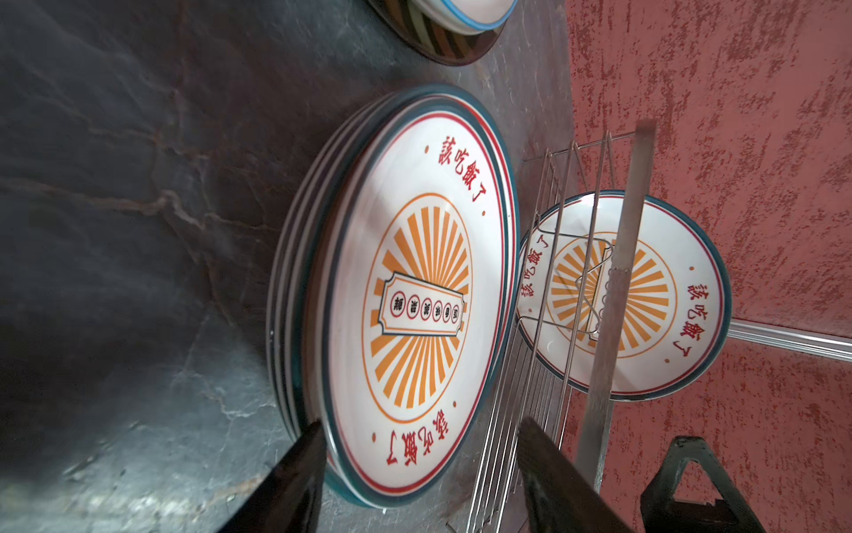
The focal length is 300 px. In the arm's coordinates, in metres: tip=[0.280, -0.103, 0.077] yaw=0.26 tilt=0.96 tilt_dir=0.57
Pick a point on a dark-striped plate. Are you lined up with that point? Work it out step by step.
Dark-striped plate: pixel (442, 45)
Spot straight below the gripper: (351, 399)
Offset right in the picture ≈ 0.075 m
Offset up in the picture ≈ 0.136 m
Picture right, in the arm's axes = (cos(yaw), sin(yaw)) = (cos(0.26), sin(0.26)) = (0.966, 0.257)
Picture up, in the arm's axes = (-sin(yaw), cos(yaw)) = (-0.257, 0.966)
Move = offset right · picture right + offset up · picture up = 0.075 · (0.966, 0.257) + 0.136 · (-0.257, 0.966) = (0.037, 0.151) m
Goal = tip + move = (0.280, -0.103) + (0.037, 0.151) = (0.317, 0.048) m
Length of the move = √(0.037² + 0.151²) = 0.155 m
Lined up (within 0.02 m)? 0.155 ≥ 0.02, so no
